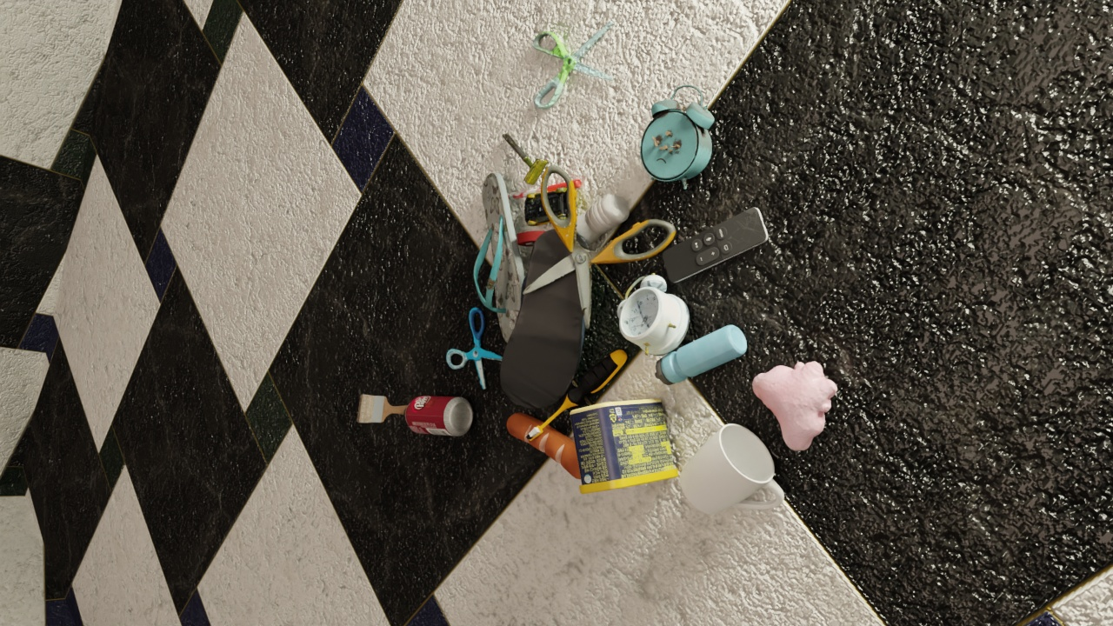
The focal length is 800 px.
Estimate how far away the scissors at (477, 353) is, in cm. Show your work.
Edge pixels: (482, 310), (449, 368)
Actual size parallel to the image plane: about 10.7 cm
Size in pixels = sqrt((482 - 449)^2 + (368 - 310)^2) = 67 px
Distance = focal length * actual size / size in pixels = 800 * 10.7 / 67 = 127.8 cm
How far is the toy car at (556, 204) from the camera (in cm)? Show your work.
Edge pixels: (524, 206), (568, 206)
Actual size parallel to the image plane: about 6.5 cm
Size in pixels = 568 - 524 = 44 px
Distance = focal length * actual size / size in pixels = 800 * 6.5 / 44 = 118.2 cm
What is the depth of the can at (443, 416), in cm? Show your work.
Edge pixels: (404, 414), (472, 417)
Actual size parallel to the image plane: about 11.4 cm
Size in pixels = sqrt((472 - 404)^2 + (417 - 414)^2) = 68 px
Distance = focal length * actual size / size in pixels = 800 * 11.4 / 68 = 134.1 cm
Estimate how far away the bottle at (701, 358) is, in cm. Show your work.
Edge pixels: (656, 376), (744, 335)
Actual size parallel to the image plane: about 12.3 cm
Size in pixels = sqrt((744 - 656)^2 + (376 - 335)^2) = 97 px
Distance = focal length * actual size / size in pixels = 800 * 12.3 / 97 = 101.4 cm
